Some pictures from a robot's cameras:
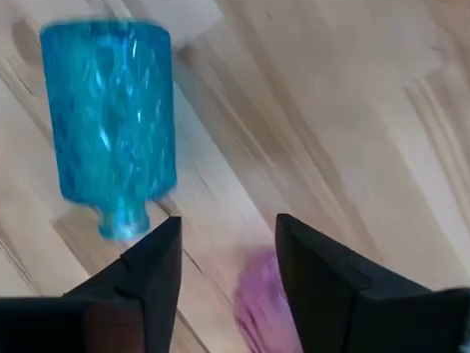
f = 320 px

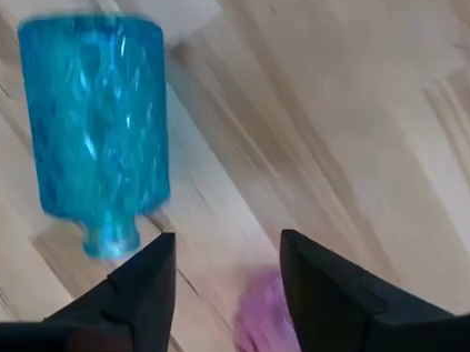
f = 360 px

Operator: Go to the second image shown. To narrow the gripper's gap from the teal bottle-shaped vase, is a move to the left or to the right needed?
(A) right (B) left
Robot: B
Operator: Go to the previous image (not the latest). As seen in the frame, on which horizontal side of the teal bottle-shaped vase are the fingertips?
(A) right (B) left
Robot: A
